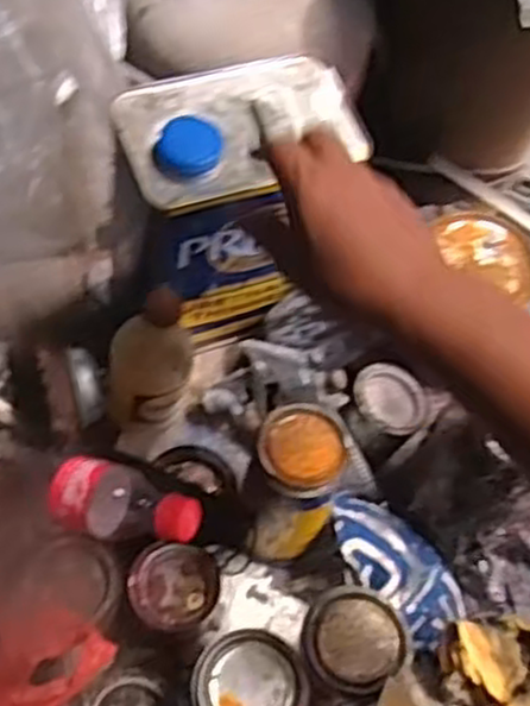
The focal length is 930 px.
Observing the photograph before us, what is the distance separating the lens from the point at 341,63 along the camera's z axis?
0.899m

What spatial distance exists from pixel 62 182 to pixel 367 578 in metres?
0.472

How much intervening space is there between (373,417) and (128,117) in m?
0.302

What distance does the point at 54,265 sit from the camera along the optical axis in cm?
87.7

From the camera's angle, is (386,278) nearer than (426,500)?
Yes

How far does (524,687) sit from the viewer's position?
63.8 cm

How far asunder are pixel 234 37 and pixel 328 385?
1.108 ft

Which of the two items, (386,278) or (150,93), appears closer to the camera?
(386,278)

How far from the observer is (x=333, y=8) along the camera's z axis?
880 millimetres

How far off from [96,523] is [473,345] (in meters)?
0.360

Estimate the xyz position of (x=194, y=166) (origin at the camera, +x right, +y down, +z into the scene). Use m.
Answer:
(-0.048, -0.127, 0.627)

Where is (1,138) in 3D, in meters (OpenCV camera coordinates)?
(-0.241, -0.197, 0.846)

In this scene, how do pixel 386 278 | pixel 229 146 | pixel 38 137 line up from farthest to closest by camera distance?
pixel 38 137
pixel 229 146
pixel 386 278

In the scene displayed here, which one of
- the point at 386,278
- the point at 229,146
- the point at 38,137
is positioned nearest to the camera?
the point at 386,278

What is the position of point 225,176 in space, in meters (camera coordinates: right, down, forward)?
(-0.028, -0.122, 0.639)

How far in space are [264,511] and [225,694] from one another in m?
0.155

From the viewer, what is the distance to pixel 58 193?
89.7 cm

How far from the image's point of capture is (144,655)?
0.690 m

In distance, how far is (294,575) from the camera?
75.7cm

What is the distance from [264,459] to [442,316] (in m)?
0.245

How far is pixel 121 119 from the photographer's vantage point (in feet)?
2.102

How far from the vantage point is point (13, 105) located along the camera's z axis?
32.64 inches
